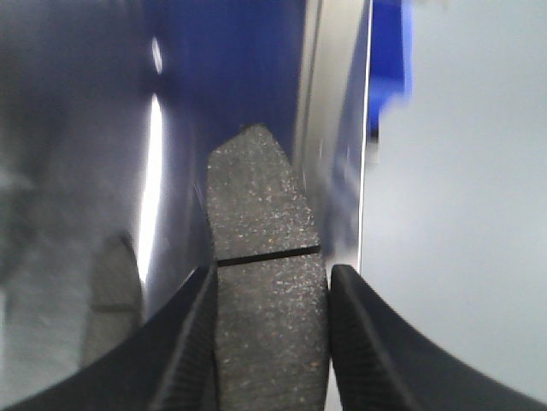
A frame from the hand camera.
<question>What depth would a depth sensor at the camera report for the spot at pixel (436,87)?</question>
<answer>about 125.1 cm</answer>
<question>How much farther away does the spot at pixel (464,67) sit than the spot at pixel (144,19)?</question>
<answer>about 78.7 cm</answer>
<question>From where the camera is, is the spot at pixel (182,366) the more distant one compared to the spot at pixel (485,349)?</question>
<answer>no</answer>
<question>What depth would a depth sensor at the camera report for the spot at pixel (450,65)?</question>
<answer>about 121.3 cm</answer>
